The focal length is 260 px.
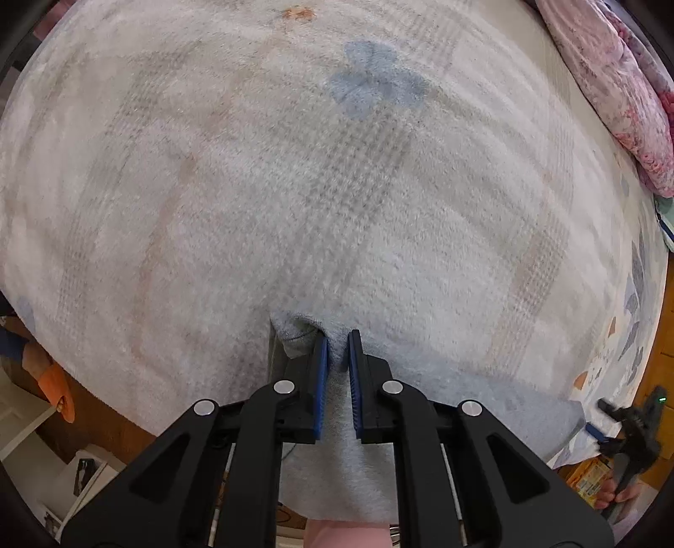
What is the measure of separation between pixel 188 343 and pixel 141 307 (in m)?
0.049

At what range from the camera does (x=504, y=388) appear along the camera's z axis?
0.204 meters

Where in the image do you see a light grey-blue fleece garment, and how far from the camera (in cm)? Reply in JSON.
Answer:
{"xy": [337, 464], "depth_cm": 17.4}

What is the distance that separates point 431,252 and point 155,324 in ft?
0.693

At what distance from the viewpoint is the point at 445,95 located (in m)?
0.164

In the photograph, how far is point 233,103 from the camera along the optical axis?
144 mm

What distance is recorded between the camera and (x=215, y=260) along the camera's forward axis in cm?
15.9

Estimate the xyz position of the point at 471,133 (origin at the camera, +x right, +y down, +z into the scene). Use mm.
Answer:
(109, -114, 169)

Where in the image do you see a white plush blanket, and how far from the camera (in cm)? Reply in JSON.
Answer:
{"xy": [295, 168], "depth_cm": 15.9}

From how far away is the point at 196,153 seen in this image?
0.482 ft

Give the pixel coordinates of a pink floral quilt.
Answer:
(611,84)

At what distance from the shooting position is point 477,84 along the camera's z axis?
0.172m

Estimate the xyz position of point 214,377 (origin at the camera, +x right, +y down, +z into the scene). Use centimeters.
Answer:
(-9.3, 7.9, 16.9)

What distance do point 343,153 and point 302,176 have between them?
32 millimetres

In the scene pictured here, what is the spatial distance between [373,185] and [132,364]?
24.1 centimetres

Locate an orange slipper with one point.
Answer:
(59, 392)

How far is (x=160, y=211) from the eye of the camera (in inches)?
5.84

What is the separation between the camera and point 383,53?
15.9 cm
